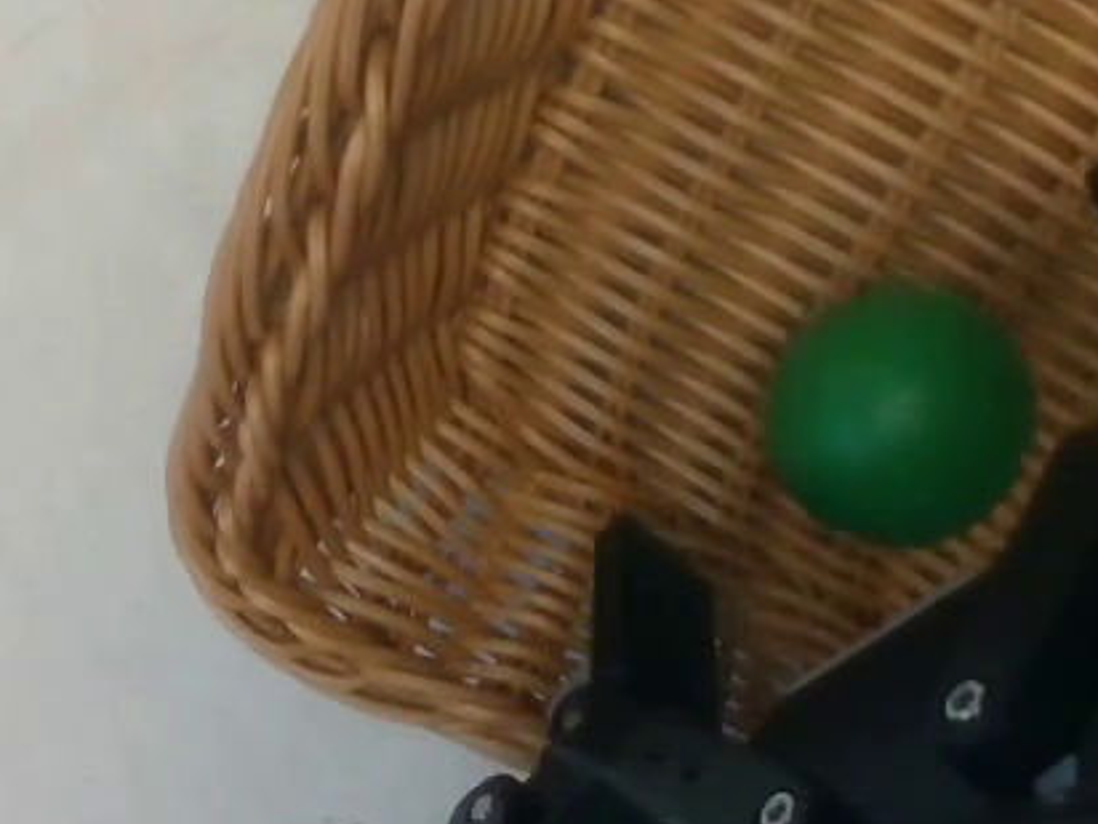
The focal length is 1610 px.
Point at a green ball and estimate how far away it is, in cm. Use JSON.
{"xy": [902, 398], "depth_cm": 25.0}
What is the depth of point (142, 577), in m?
0.328
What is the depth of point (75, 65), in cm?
27.7
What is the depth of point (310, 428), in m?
0.256
